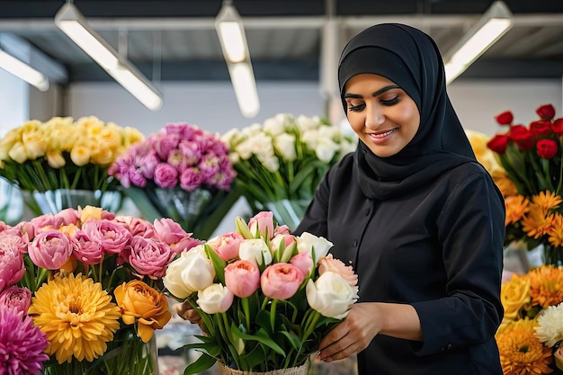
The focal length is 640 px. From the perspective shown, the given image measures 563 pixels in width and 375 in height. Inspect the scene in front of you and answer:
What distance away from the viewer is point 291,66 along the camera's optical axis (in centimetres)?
880

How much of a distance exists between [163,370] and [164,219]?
492 mm

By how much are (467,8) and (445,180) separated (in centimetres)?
547

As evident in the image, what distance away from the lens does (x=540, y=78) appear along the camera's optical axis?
8328mm

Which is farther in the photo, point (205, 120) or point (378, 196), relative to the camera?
point (205, 120)

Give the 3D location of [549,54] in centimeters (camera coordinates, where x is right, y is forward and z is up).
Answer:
(336, 808, 167)

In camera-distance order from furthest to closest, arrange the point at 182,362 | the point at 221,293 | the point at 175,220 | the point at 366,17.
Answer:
1. the point at 366,17
2. the point at 175,220
3. the point at 182,362
4. the point at 221,293

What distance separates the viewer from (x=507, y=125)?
1.83m

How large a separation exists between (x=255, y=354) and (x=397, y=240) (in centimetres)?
43

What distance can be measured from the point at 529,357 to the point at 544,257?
0.33 m

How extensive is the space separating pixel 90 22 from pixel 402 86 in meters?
5.70

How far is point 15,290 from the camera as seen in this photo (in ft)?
3.19

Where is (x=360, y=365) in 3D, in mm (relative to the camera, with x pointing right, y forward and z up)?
(163, 1334, -369)

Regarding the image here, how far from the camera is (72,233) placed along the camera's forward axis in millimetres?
1056

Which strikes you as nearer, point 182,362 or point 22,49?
point 182,362

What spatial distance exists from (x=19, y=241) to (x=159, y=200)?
0.84 metres

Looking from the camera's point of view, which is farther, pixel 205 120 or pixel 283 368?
pixel 205 120

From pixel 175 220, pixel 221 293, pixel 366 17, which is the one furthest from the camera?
pixel 366 17

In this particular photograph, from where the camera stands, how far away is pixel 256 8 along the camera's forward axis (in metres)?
6.24

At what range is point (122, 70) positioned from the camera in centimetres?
477

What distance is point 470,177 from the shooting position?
1177 millimetres

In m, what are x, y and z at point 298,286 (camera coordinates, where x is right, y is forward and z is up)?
(0.02, 0.87, -0.13)

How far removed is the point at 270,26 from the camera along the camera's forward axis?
6.27 meters
